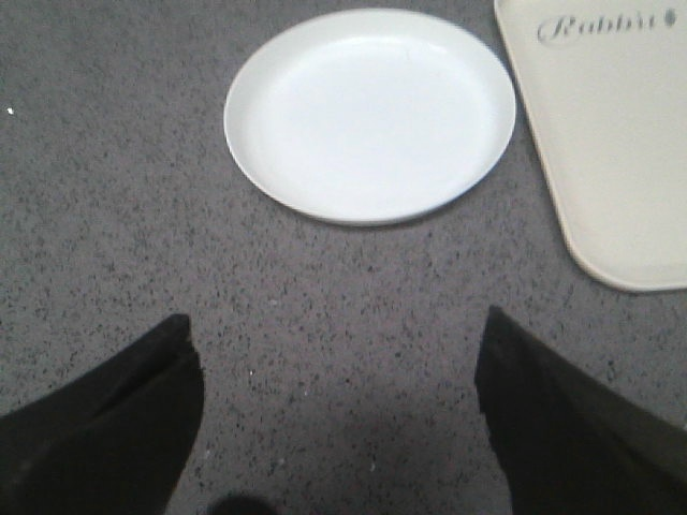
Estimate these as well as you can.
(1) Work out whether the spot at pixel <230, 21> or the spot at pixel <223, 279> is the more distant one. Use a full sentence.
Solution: Comparing the spot at pixel <230, 21> with the spot at pixel <223, 279>, the object at greater depth is the spot at pixel <230, 21>.
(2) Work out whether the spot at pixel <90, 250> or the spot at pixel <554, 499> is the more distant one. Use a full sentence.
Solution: Comparing the spot at pixel <90, 250> with the spot at pixel <554, 499>, the object at greater depth is the spot at pixel <90, 250>.
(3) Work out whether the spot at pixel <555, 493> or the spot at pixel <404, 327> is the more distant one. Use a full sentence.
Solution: Comparing the spot at pixel <555, 493> with the spot at pixel <404, 327>, the object at greater depth is the spot at pixel <404, 327>.
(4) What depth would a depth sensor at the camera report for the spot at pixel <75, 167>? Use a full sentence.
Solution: The spot at pixel <75, 167> lies at roughly 0.349 metres from the camera.
